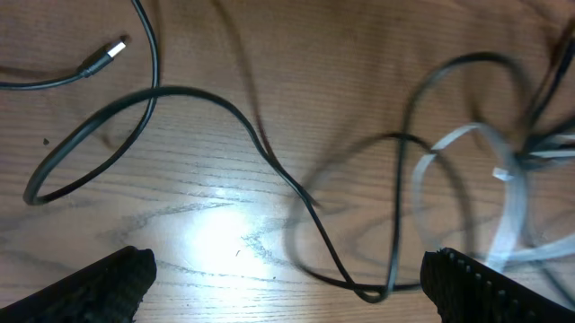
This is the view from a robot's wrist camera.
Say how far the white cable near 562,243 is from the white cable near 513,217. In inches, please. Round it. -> 4
